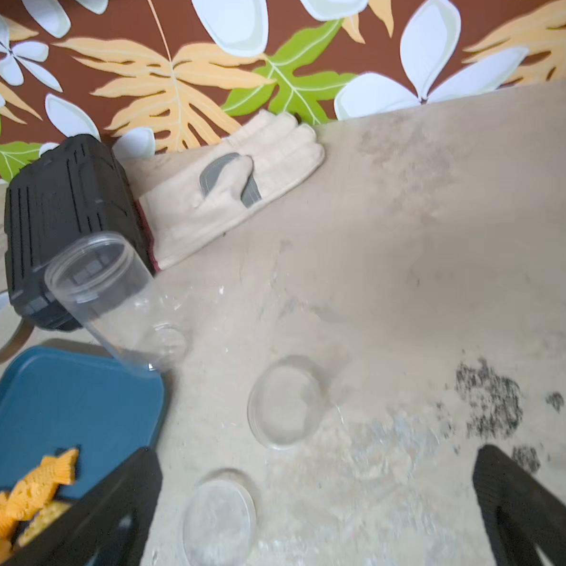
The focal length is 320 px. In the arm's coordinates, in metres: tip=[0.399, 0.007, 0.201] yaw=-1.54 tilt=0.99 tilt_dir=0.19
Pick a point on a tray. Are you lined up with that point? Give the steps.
Tray: at (66, 400)
Where the gripper would land if lowered straight down: (370, 467)
Offset right in the image ≈ -0.319 m
Offset up in the image ≈ 0.056 m
Image right, in the arm's axes = (cos(yaw), sin(yaw)) = (cos(-1.54), sin(-1.54)) = (0.031, -1.000)
Image up, in the arm's axes = (-sin(yaw), cos(yaw)) = (1.000, 0.031)
Move = offset right × image right + offset up × image up = -0.319 × (0.031, -1.000) + 0.056 × (1.000, 0.031) = (0.046, 0.321) m
Target = tip + move = (0.399, 0.007) + (0.046, 0.321) = (0.445, 0.328) m
Distance to move = √(0.046² + 0.321²) = 0.324 m
Lined up (within 0.02 m)? 0.324 ≥ 0.02, so no
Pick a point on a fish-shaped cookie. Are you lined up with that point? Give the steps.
Fish-shaped cookie: at (35, 489)
Where the gripper would land if lowered straight down: (370, 467)
Offset right in the image ≈ -0.305 m
Offset up in the image ≈ -0.020 m
Image right, in the arm's axes = (cos(yaw), sin(yaw)) = (cos(-1.54), sin(-1.54)) = (0.031, -1.000)
Image up, in the arm's axes = (-sin(yaw), cos(yaw)) = (1.000, 0.031)
Move = offset right × image right + offset up × image up = -0.305 × (0.031, -1.000) + (-0.020) × (1.000, 0.031) = (-0.029, 0.304) m
Target = tip + move = (0.399, 0.007) + (-0.029, 0.304) = (0.370, 0.311) m
Distance to move = √((-0.029)² + 0.304²) = 0.305 m
Lined up (within 0.02 m)? 0.305 ≥ 0.02, so no
